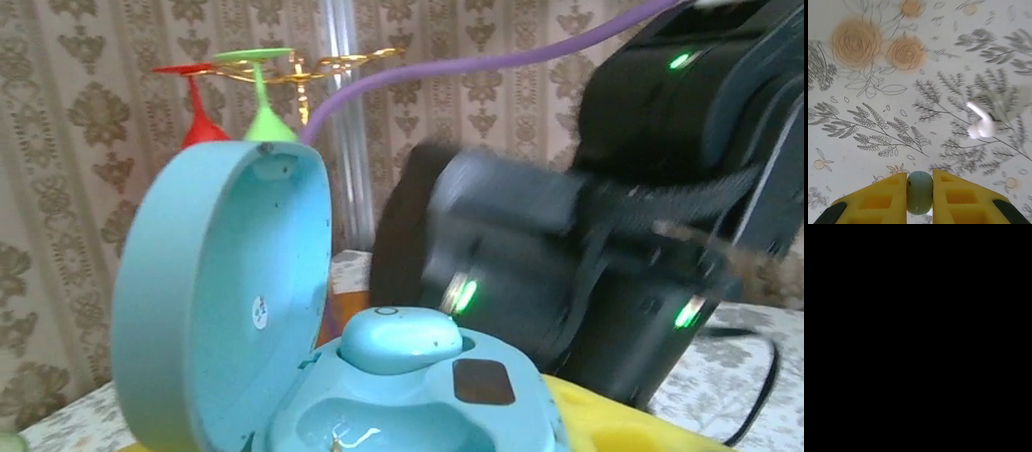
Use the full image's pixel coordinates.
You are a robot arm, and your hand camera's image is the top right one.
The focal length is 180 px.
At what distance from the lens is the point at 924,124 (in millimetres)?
150

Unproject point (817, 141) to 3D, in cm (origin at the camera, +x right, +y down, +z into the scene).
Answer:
(-8.5, 2.4, 14.8)

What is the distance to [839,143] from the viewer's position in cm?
14.8

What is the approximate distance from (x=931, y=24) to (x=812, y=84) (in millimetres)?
109

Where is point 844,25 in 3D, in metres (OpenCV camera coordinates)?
(-0.062, -0.071, 0.148)

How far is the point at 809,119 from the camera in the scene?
14.7cm

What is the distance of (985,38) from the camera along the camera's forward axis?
151mm

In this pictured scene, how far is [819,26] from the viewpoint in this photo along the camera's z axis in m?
0.147

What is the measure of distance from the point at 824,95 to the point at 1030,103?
0.171m

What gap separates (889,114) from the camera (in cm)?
14.9

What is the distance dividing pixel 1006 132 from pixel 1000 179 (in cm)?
3.9

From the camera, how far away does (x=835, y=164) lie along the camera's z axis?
14.8cm

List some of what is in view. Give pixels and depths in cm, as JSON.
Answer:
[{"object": "white earbud", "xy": [980, 125], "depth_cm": 14.1}]

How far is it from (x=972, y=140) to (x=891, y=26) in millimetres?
115

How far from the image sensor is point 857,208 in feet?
0.197
